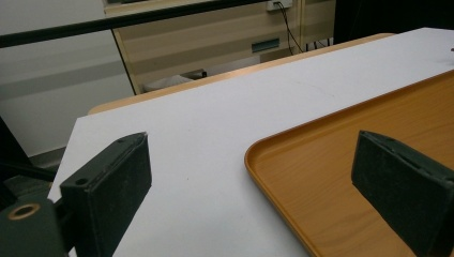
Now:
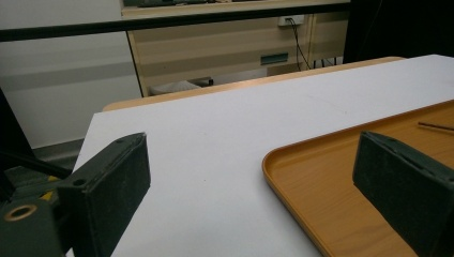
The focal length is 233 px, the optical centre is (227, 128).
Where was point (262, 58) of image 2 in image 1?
[254, 45]
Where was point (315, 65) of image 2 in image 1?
[307, 48]
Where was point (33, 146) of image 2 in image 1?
[29, 154]
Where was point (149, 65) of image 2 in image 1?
[138, 63]
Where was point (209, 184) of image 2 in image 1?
[192, 183]
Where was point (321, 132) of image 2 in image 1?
[308, 118]
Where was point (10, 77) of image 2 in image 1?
out of view
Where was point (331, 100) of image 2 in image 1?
[318, 84]
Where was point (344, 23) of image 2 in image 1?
[332, 2]
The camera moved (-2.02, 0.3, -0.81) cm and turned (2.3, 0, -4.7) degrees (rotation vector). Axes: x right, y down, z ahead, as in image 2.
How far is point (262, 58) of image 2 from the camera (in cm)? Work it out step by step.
In image 1: (254, 45)
Lens distortion: small
With the camera's turn undone = (254, 45) rotated by (-2.3, 0, 4.7) degrees = (260, 58)
Parallax in x = 260 - 262 = -2 px, too small to triangulate
Depth ≈ 152.0 cm
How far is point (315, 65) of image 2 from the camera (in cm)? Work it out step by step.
In image 1: (307, 48)
Lens distortion: small
With the camera's turn undone = (307, 48) rotated by (-2.3, 0, 4.7) degrees = (312, 65)
Parallax in x = 312 - 315 = -3 px, too small to triangulate
Depth ≈ 166.3 cm
